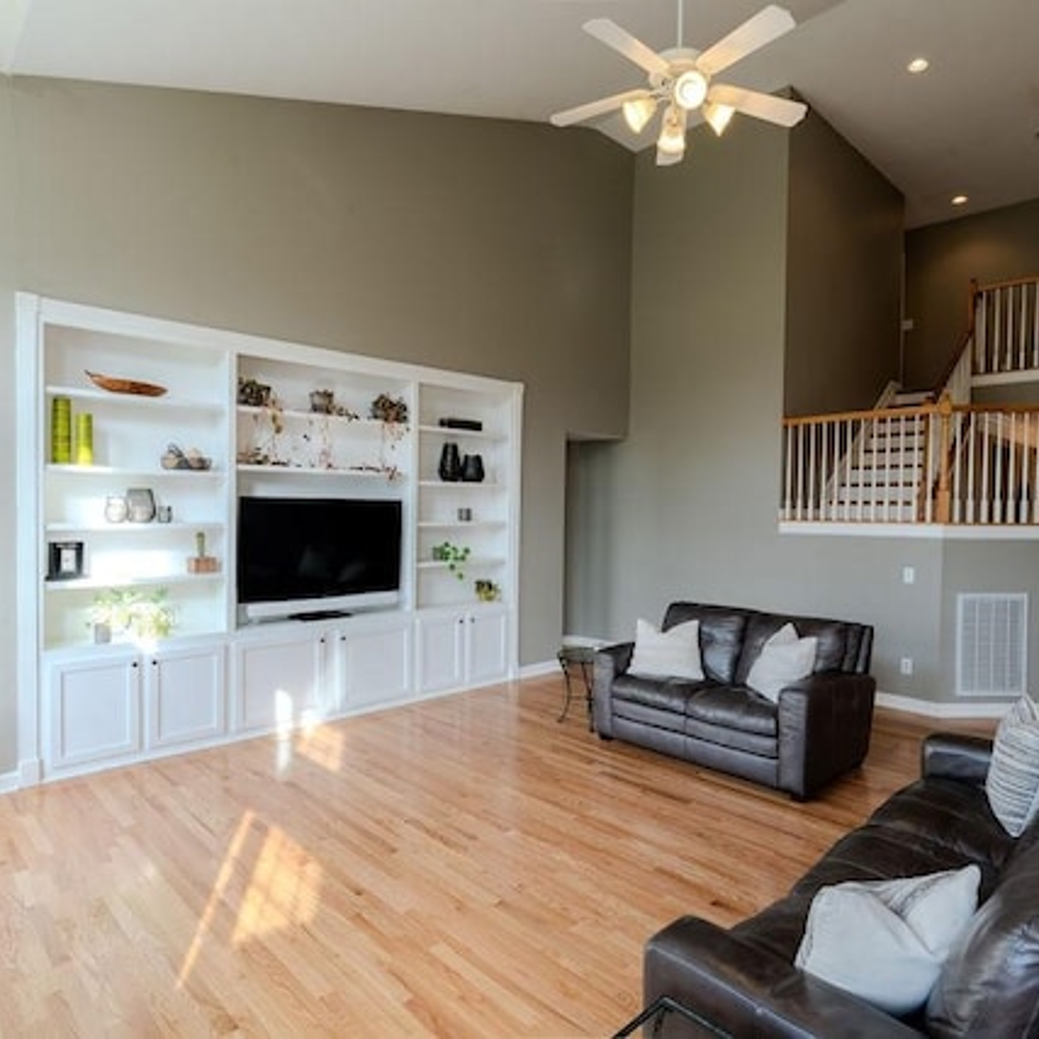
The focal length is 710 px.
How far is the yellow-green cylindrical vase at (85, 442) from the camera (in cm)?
402.7
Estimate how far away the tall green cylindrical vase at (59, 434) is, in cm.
393.2
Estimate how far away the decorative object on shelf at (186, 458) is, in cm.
441.8
